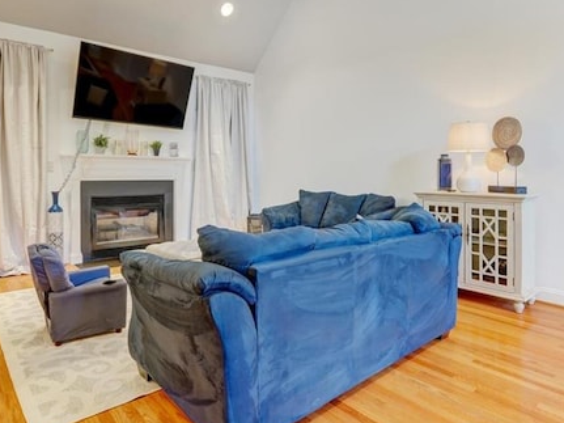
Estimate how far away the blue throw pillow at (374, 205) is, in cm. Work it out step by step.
Endpoints: (358, 212), (395, 202)
Physical size ≈ 41.8 cm
Size in the image = √((395 − 358)² + (212 − 202)²) = 38 px
Focal length ≈ 400 px
Distance from the camera = focal length × physical size / size in the image = 400 × 41.8 / 38 = 440.0 cm
